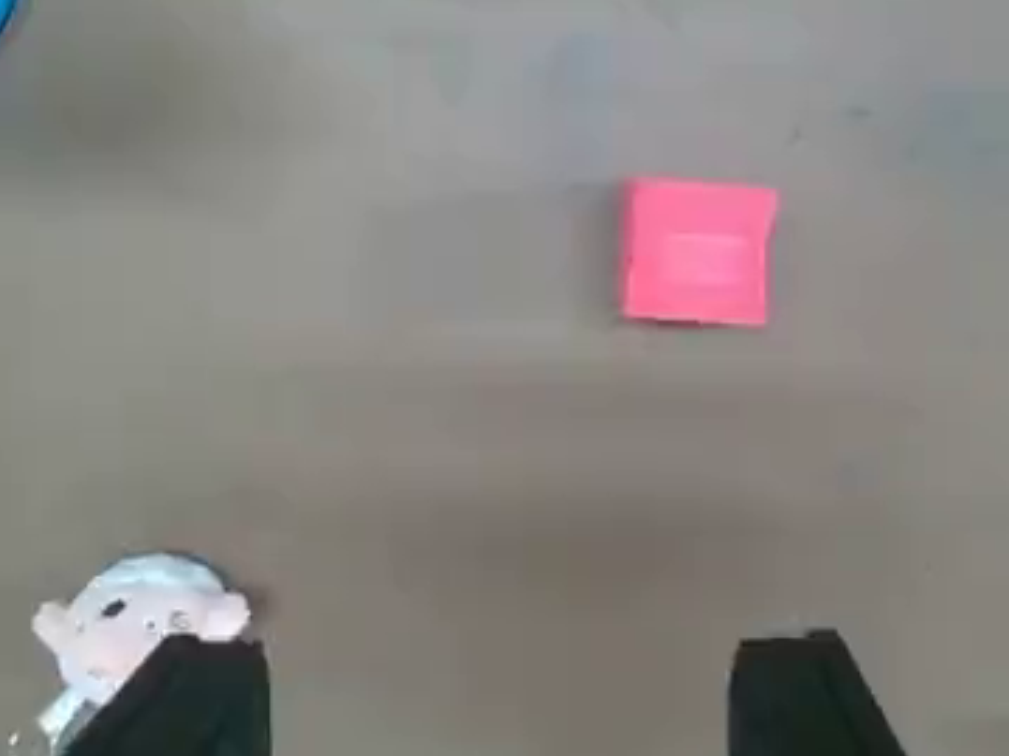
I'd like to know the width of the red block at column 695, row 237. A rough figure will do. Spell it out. six centimetres
